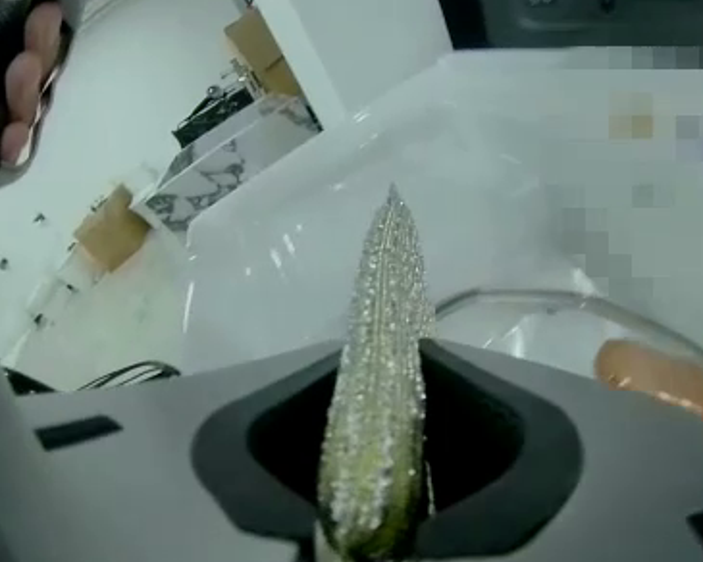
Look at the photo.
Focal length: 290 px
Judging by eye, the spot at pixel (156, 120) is 288.1 centimetres from the camera.
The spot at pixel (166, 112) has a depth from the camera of 287.2 centimetres.
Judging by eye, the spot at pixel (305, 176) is 35.8 centimetres from the camera.
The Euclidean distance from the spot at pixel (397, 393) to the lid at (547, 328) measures 22.6 centimetres.
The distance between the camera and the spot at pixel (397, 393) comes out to 8.3 centimetres.
